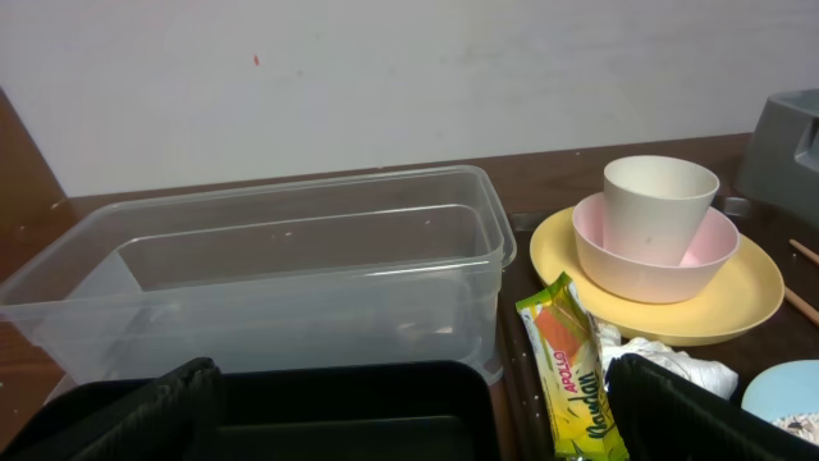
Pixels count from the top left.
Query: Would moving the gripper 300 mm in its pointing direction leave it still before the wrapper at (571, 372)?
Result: No.
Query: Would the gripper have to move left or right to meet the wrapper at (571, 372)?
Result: right
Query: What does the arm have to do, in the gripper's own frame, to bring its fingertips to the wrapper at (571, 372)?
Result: Right: 101 mm, down: 124 mm and forward: 127 mm.
